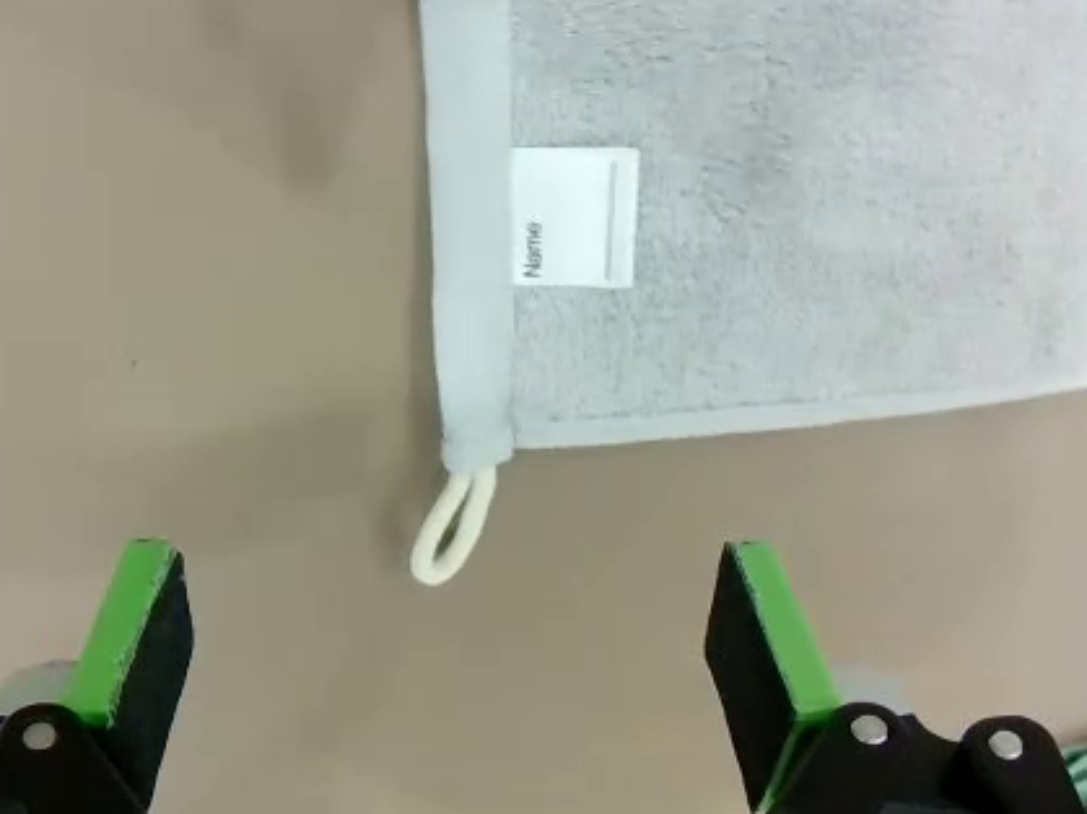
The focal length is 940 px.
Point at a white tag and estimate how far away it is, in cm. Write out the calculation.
Position in the image: (569, 193)
Endpoints: (574, 149), (574, 286)
Span in the image = 286 - 149 = 137 px
Physical span ≈ 3.0 cm
Distance from the camera = focal length · physical span / span in the image = 940 · 3.0 / 137 = 20.6 cm
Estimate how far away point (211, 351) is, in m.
0.204
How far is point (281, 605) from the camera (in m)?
0.236
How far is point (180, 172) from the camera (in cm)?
18.7
